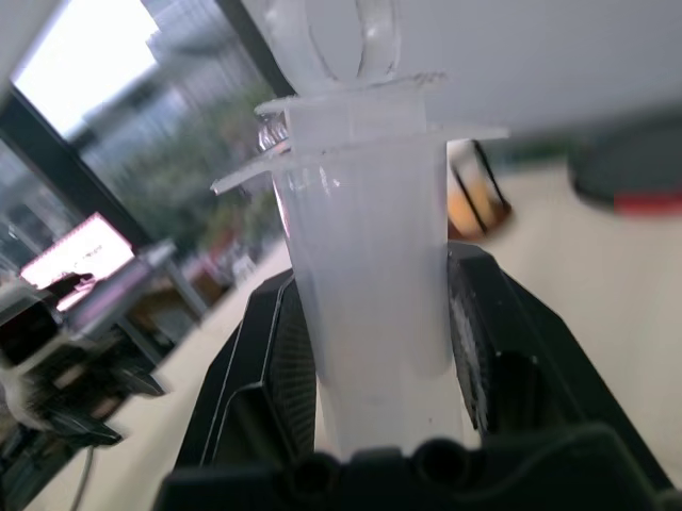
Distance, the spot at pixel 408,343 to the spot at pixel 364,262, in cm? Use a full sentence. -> A string stretched from the spot at pixel 408,343 to the spot at pixel 364,262 would measure 2.0 centimetres.
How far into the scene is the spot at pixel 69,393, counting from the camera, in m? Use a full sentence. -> From where the picture was taken, the spot at pixel 69,393 is about 0.282 metres away.
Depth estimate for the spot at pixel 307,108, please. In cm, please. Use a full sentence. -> The range from the camera to the spot at pixel 307,108 is 7.8 centimetres.
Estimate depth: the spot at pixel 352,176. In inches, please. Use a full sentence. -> From the lens, the spot at pixel 352,176 is about 3.0 inches away.
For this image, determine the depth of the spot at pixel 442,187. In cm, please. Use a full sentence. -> The estimated depth of the spot at pixel 442,187 from the camera is 8.3 centimetres.
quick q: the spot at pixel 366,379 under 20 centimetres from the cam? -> yes
